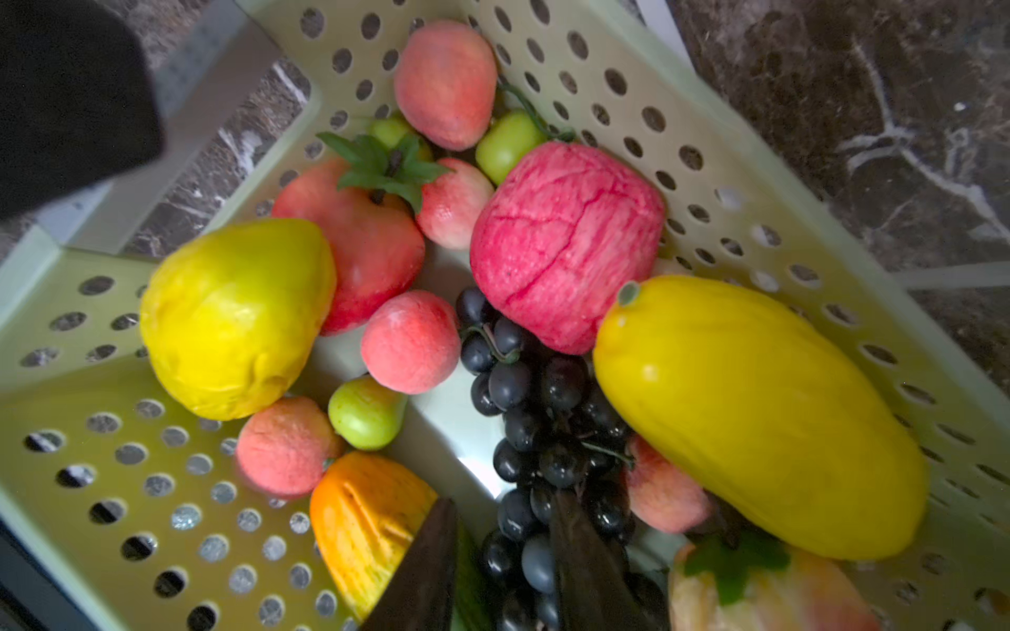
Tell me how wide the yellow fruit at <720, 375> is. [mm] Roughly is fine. 46
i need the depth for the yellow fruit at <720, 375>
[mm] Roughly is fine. 79
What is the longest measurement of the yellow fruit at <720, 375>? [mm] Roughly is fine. 98
